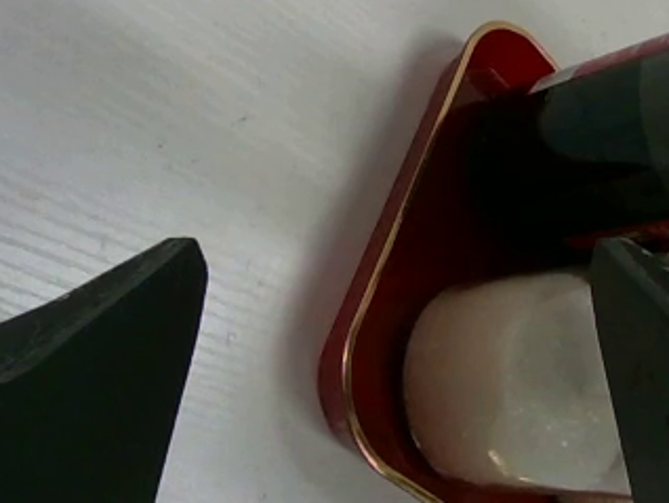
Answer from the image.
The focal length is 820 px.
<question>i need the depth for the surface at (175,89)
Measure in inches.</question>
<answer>around 8.8 in</answer>
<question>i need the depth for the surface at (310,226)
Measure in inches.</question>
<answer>around 9.7 in</answer>
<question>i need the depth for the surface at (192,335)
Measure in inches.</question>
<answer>around 5.9 in</answer>
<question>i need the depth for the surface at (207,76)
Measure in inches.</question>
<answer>around 9.1 in</answer>
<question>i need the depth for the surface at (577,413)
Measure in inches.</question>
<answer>around 8.9 in</answer>
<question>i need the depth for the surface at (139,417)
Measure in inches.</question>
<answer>around 4.8 in</answer>
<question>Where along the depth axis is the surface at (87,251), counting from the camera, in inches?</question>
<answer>around 8.0 in</answer>
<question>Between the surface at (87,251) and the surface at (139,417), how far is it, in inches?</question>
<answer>around 3.6 in</answer>
